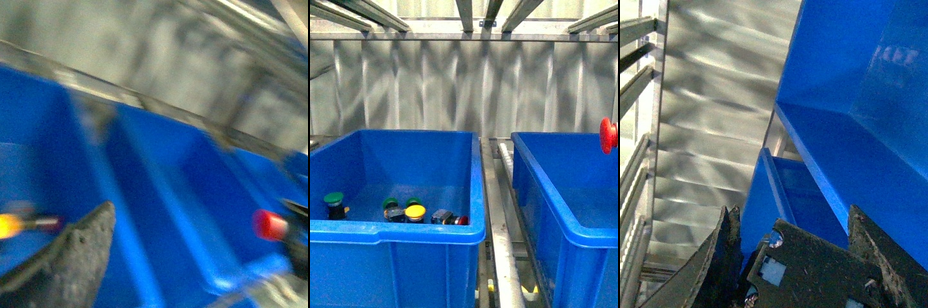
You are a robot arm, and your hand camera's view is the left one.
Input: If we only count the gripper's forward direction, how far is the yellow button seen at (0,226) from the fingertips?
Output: ~0.178 m.
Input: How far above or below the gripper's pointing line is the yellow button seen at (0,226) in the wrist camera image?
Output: Down 0.186 m.
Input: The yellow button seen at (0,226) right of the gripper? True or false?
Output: False.
